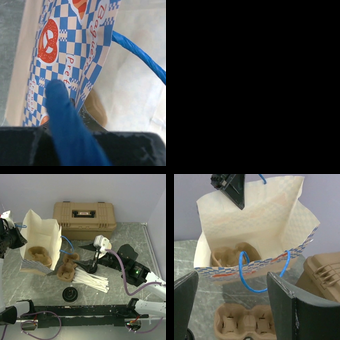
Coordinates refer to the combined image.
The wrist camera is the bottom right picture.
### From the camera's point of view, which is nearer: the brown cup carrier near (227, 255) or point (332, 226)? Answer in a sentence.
Between point (332, 226) and the brown cup carrier near (227, 255), the nearer to the camera turns out to be the brown cup carrier near (227, 255).

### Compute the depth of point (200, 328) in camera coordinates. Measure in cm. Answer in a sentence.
The camera sees point (200, 328) at a depth of 46.4 centimeters.

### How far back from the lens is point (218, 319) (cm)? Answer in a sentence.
Looking through the camera, point (218, 319) is about 43.0 centimeters away.

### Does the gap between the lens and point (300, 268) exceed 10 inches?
yes

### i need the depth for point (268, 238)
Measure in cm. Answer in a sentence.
Point (268, 238) sits 55.1 centimeters from the camera.

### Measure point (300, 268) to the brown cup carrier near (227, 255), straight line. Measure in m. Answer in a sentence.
The real-world distance between point (300, 268) and the brown cup carrier near (227, 255) is approximately 0.453 meters.

